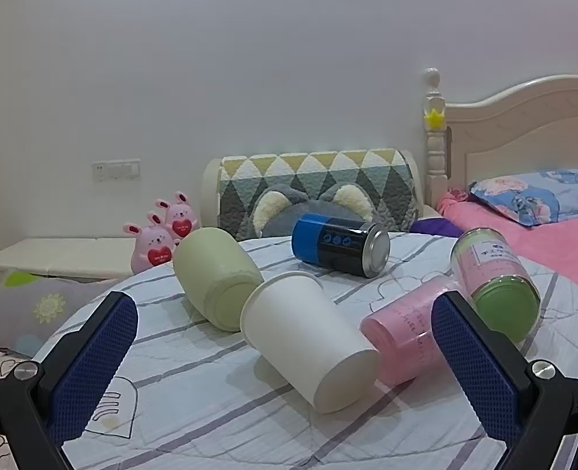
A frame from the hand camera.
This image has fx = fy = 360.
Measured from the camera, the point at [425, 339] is 21.7 centimeters away.
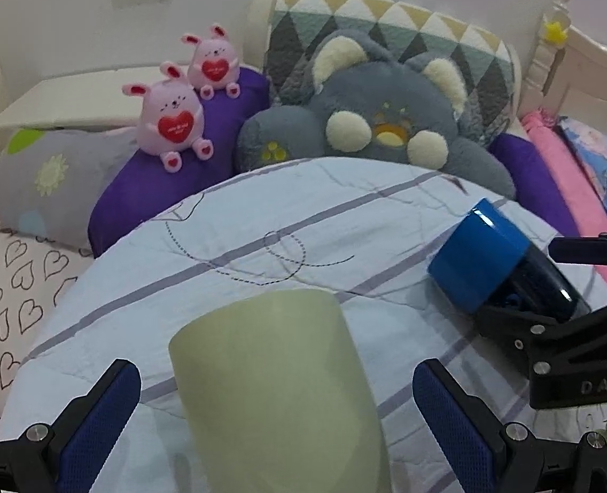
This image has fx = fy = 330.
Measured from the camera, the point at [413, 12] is 68.8 centimeters away.
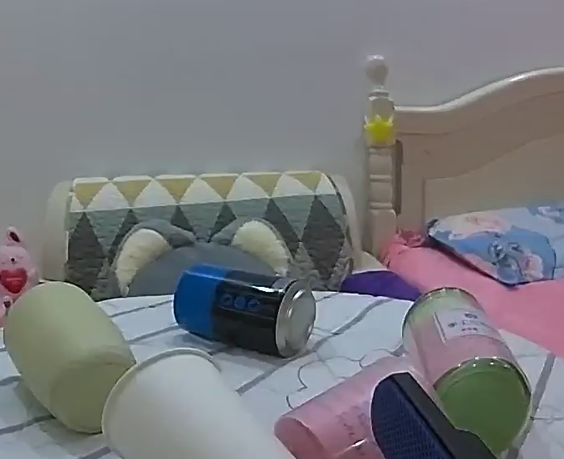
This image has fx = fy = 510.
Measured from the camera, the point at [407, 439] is 10.0 centimeters away.
